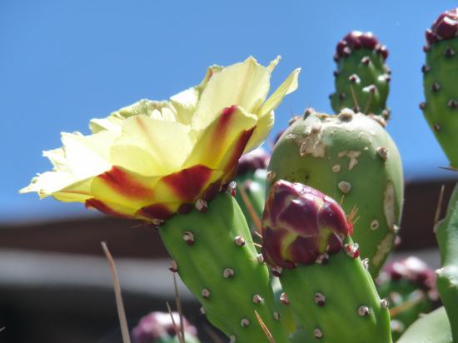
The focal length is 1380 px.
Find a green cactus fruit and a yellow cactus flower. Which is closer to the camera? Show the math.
Green cactus fruit: pixel (347, 172), depth ≈ 39.3 cm
Yellow cactus flower: pixel (167, 147), depth ≈ 34.1 cm
Depths: 34.1 < 39.3
Closer to the camera: yellow cactus flower
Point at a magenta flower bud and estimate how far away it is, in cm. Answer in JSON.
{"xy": [301, 225], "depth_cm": 32.6}
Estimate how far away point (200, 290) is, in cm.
36.7
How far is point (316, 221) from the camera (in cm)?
32.6
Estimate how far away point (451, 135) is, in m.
0.44
